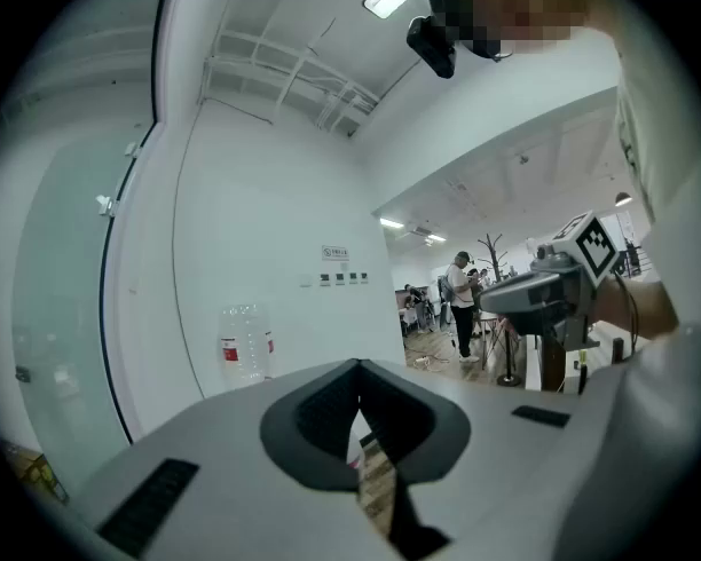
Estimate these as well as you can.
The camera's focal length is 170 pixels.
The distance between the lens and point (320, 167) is 1.47 m.
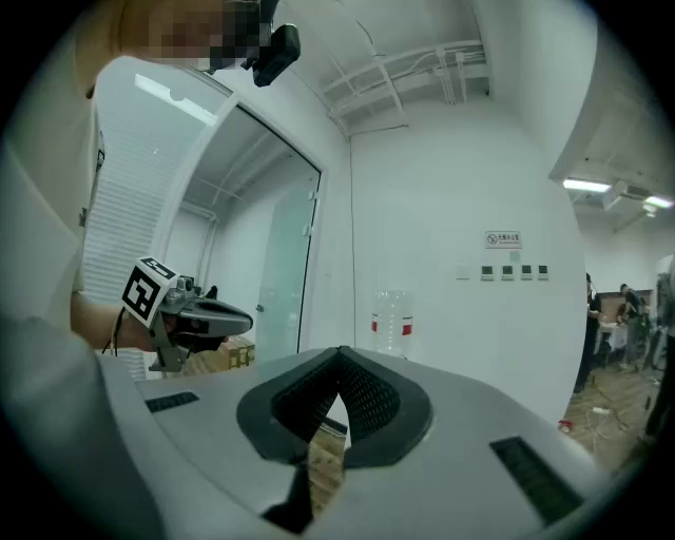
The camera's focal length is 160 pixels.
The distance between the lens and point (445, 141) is 1.02 m.
